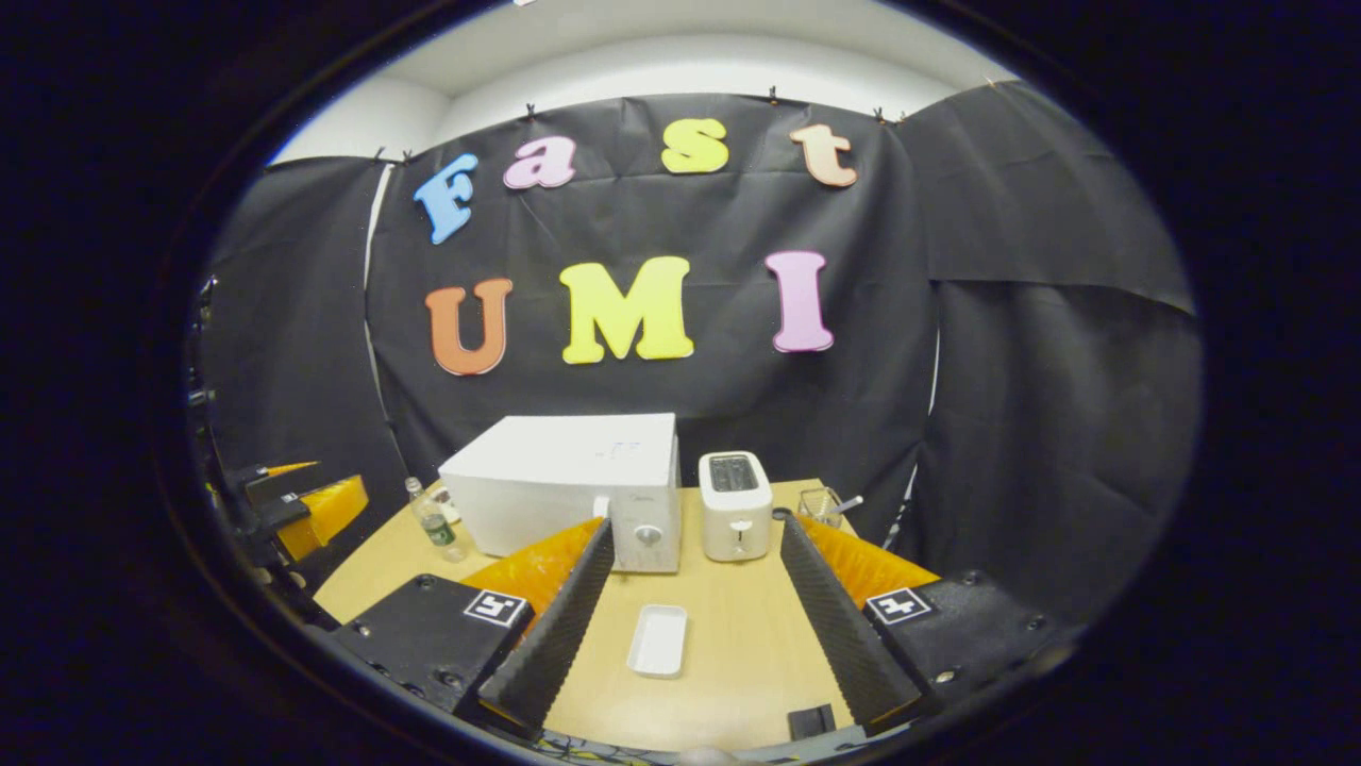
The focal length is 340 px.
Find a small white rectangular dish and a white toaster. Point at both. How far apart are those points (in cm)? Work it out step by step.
Small white rectangular dish: pixel (660, 639), depth ≈ 38.7 cm
White toaster: pixel (734, 515), depth ≈ 54.4 cm
Difference across the image ≈ 22.2 cm
Depth difference = 54.4 − 38.7 = 15.7 cm
Distance = √(difference across the image² + depth difference²) = √(22.2² + 15.7²) = 27.2 cm
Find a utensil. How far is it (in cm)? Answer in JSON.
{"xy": [851, 502], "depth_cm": 55.3}
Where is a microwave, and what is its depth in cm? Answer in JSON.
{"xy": [564, 479], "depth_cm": 48.2}
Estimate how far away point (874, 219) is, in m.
0.790
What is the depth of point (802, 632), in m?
0.384
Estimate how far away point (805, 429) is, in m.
0.954
